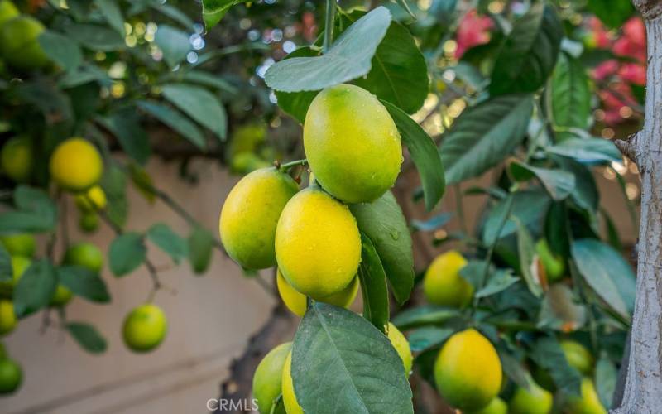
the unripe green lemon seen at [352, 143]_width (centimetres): 5.0
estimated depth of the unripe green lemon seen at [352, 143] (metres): 0.485
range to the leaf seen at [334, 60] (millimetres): 466
